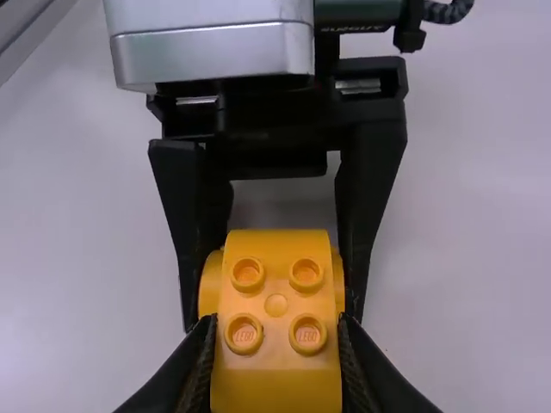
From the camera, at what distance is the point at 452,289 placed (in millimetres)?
152

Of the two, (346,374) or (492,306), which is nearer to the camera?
(346,374)

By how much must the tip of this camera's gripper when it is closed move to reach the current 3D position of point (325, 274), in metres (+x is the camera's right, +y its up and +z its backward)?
(0.013, 0.017, 0.000)

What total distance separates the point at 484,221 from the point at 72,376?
0.678ft

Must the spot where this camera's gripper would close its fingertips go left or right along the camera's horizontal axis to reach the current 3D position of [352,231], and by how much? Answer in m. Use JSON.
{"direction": "right", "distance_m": 0.028}

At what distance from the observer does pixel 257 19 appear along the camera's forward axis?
6.7cm

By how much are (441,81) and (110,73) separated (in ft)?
0.881

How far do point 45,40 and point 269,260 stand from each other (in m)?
0.382

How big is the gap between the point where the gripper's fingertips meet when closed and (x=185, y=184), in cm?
6.2

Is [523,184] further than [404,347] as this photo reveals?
Yes

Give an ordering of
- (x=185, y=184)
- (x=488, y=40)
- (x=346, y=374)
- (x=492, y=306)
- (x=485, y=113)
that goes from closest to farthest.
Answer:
1. (x=346, y=374)
2. (x=185, y=184)
3. (x=492, y=306)
4. (x=485, y=113)
5. (x=488, y=40)

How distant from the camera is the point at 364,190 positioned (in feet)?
0.400

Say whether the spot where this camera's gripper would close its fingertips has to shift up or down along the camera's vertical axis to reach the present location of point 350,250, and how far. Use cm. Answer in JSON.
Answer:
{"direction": "up", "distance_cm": 1.9}

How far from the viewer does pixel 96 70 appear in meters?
0.296

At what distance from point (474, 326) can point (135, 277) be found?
159 millimetres

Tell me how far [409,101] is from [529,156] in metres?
0.080

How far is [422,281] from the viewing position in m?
0.155

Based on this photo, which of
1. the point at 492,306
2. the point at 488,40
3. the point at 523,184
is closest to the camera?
the point at 492,306

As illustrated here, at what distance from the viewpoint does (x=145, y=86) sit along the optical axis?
3.26 inches

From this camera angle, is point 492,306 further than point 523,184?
No

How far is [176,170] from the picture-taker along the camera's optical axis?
12.1 cm

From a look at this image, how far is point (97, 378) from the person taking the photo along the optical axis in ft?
0.469

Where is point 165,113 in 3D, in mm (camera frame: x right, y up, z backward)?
(-42, 37, -128)

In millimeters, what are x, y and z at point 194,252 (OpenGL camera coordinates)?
(-32, -16, -129)

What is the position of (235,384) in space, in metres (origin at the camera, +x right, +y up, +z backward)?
(-0.010, -0.042, -0.082)

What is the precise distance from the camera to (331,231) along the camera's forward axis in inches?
6.93

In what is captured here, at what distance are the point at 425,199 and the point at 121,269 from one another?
165mm
